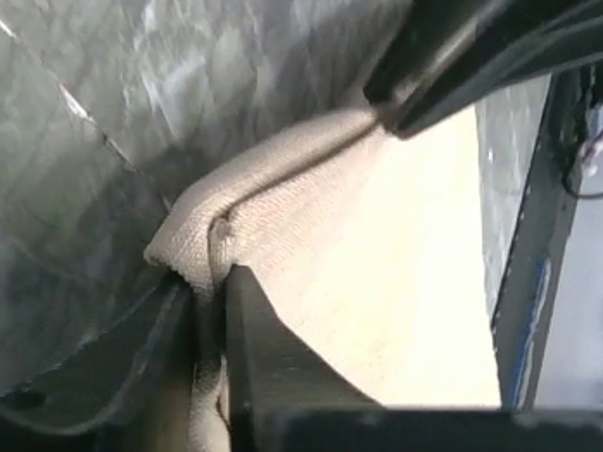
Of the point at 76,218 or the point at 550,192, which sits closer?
the point at 76,218

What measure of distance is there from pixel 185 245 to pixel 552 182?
427 millimetres

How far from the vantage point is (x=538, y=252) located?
0.490 meters

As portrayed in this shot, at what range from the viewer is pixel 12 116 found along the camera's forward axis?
13.0 centimetres

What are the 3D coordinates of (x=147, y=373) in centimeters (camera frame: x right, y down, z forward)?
(-2.1, 2.0, 9.0)

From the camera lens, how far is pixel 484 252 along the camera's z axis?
0.396 m

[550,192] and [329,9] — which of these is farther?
[550,192]

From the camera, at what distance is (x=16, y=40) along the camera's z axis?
129 mm

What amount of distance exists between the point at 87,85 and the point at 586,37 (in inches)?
4.81

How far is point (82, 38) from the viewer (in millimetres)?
143

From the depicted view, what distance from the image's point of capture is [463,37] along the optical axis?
0.162 meters

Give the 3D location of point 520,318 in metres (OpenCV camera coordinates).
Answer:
(0.143, 0.060, 0.462)

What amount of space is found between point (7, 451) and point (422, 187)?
0.805 feet

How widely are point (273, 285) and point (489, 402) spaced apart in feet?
0.822

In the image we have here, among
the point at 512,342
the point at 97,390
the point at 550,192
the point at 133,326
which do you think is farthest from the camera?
the point at 550,192

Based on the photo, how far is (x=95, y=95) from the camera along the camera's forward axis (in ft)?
0.484

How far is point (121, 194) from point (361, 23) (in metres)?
0.134

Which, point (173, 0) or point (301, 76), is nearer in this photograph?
point (173, 0)

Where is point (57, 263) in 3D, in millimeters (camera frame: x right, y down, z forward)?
(-53, 8, 142)

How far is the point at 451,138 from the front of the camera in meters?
0.301

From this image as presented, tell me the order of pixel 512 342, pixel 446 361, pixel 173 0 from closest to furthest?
1. pixel 173 0
2. pixel 446 361
3. pixel 512 342

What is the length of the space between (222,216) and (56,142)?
39 mm

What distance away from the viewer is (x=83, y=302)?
0.149m
